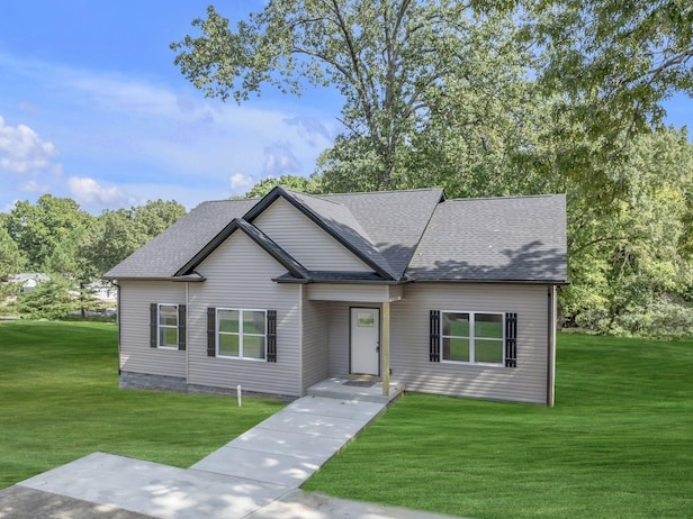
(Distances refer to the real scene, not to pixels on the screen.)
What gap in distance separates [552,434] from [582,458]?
74.6 inches

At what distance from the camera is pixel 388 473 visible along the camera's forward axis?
27.2ft

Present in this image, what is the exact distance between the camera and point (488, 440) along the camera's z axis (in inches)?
397

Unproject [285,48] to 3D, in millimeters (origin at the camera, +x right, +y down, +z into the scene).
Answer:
(-3336, -11483, 27061)

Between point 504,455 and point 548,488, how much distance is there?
5.76ft

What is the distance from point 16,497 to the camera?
750cm

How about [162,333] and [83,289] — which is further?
[83,289]

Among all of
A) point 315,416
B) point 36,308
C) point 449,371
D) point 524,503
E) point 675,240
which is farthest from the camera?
point 36,308

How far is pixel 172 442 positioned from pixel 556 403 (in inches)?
406

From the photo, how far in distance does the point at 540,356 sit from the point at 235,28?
23.1 m

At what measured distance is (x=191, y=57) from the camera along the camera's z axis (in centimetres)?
2655

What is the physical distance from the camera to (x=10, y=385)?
58.2 ft

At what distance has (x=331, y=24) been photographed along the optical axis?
28.2 m

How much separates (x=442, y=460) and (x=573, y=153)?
8.02m

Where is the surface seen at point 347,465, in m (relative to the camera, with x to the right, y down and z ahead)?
(0.01, 3.73, 8.92)

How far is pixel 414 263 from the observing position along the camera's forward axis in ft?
49.8

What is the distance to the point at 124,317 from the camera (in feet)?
57.4

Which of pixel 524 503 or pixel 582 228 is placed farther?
pixel 582 228

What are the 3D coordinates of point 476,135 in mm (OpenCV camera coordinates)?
(6680, -6385, 25400)

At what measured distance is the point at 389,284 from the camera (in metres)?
13.4

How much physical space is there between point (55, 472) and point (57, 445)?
74.2 inches

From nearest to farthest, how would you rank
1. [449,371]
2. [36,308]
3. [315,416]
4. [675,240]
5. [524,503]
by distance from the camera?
[524,503] → [315,416] → [449,371] → [675,240] → [36,308]

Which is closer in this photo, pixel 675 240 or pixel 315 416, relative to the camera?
pixel 315 416
